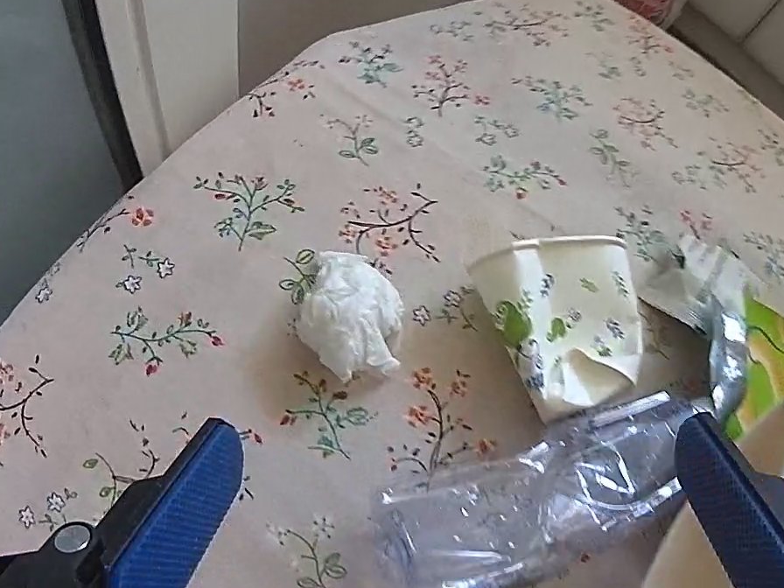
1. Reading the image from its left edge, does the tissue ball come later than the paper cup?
no
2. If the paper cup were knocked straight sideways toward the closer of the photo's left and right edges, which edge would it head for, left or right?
right
